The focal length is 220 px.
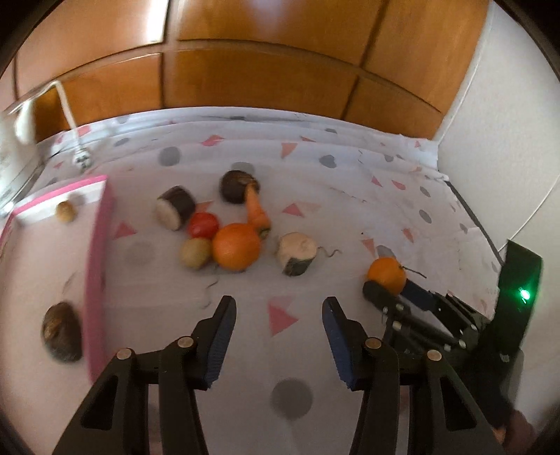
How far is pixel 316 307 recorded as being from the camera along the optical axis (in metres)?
0.175

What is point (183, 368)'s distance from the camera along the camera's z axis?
0.057 meters

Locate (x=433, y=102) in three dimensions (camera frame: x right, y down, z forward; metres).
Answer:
(0.453, -0.414, 0.400)

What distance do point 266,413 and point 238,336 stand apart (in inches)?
2.43

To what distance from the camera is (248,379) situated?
0.127m

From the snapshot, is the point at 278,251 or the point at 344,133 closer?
the point at 278,251

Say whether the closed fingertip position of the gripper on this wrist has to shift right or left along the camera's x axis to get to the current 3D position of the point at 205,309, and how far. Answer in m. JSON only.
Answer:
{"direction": "left", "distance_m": 0.055}

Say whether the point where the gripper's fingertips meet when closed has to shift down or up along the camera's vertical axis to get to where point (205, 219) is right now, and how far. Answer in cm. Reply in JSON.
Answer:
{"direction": "up", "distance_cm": 5.5}

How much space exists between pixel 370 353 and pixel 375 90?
21.23 inches

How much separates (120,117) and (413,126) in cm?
71.9

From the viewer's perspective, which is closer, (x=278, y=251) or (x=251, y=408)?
(x=251, y=408)

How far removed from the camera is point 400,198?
1.052 ft

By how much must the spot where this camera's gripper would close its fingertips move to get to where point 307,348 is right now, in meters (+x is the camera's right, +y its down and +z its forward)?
(0.022, 0.046, 0.020)

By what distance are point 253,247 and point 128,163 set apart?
214mm

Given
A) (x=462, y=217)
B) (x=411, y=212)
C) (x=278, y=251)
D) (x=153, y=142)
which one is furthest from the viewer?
(x=462, y=217)

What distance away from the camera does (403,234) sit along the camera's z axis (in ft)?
0.863

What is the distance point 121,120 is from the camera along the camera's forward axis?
258 mm

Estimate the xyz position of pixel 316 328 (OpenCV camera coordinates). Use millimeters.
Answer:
(31, 69, 163)

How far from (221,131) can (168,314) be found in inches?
11.50

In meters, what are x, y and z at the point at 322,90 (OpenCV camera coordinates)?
(0.093, -0.322, 0.362)

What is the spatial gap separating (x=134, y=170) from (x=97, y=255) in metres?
0.141

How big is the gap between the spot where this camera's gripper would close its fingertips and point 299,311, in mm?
48

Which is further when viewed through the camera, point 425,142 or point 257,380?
point 425,142

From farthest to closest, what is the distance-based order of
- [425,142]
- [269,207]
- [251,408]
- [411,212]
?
[425,142], [411,212], [269,207], [251,408]

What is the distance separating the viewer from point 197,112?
1.052ft

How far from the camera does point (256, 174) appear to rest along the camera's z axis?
0.861 ft

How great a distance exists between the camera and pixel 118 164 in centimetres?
21.4
